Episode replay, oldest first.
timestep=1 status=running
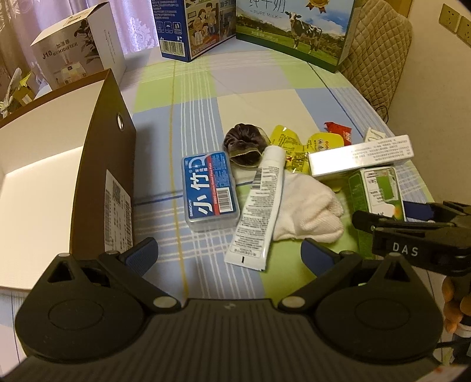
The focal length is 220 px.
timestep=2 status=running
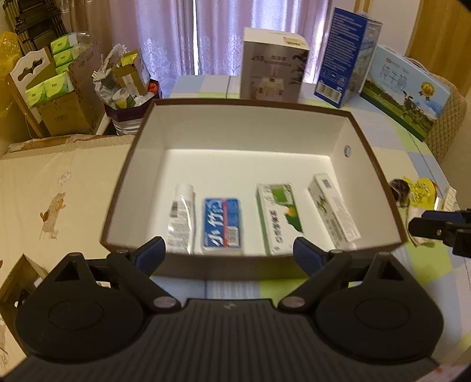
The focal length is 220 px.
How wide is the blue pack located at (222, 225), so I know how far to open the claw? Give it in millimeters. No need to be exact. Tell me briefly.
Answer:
Maybe 49 mm.
